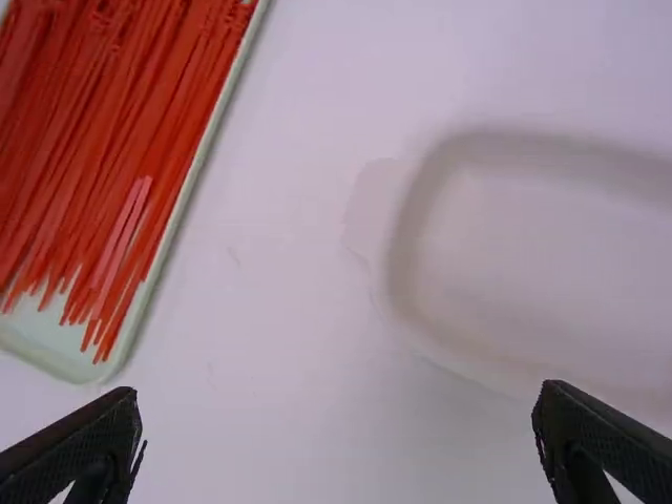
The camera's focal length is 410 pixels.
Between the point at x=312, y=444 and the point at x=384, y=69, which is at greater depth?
the point at x=384, y=69
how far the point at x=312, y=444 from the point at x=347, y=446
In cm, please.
~2.2 cm
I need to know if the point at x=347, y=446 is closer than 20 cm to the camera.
nope
